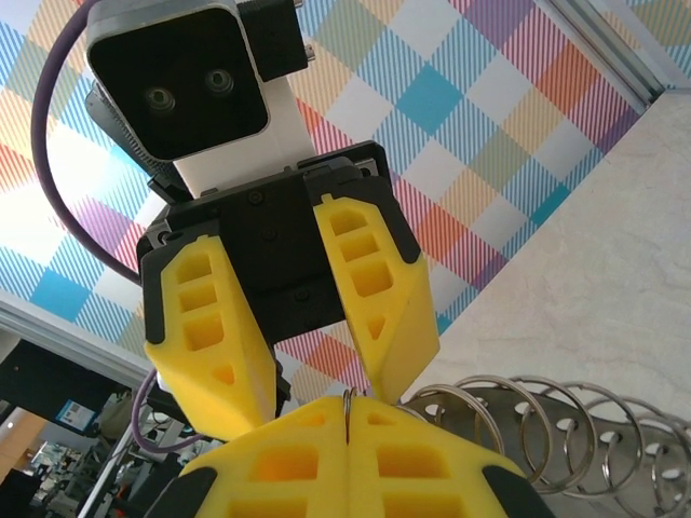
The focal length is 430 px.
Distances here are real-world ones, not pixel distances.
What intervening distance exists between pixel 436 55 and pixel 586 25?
0.24m

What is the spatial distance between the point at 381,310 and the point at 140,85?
0.309ft

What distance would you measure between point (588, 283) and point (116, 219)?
78.7 centimetres

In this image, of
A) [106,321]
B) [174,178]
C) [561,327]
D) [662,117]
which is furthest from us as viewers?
[106,321]

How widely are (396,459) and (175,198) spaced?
21.3 centimetres

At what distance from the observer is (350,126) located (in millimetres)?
733

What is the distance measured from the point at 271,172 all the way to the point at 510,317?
63.5 cm

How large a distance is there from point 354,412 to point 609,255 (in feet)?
2.15

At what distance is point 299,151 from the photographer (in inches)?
6.59

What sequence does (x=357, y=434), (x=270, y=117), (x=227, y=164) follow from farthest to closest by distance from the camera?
(x=227, y=164) > (x=270, y=117) > (x=357, y=434)

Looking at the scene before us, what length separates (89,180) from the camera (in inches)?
28.76

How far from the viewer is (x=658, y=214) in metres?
0.58

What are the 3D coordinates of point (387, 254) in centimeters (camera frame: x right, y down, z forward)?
(1.3, -0.2, 12.1)

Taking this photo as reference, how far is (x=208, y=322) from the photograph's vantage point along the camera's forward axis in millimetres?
118

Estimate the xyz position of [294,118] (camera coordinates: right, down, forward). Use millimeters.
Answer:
(-17, -52, 155)

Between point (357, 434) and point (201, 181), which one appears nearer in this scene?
point (357, 434)

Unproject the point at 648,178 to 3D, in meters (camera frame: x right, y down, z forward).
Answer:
(0.458, -0.122, 0.624)

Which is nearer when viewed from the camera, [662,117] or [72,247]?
[662,117]

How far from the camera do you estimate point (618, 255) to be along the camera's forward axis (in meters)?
0.60

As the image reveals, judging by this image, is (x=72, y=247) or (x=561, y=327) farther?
(x=72, y=247)

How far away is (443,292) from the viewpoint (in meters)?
0.88

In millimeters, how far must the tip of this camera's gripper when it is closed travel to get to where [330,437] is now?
21

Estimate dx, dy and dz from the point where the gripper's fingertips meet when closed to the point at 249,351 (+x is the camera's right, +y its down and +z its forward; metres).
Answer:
(-0.027, -0.010, 0.025)

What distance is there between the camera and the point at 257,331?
0.14 metres

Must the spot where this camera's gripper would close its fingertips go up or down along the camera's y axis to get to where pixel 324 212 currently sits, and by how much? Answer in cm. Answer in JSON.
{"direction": "up", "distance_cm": 5.1}

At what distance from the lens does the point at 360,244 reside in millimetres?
127

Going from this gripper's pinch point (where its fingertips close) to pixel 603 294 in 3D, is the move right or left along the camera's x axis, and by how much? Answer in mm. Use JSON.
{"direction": "right", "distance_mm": 362}
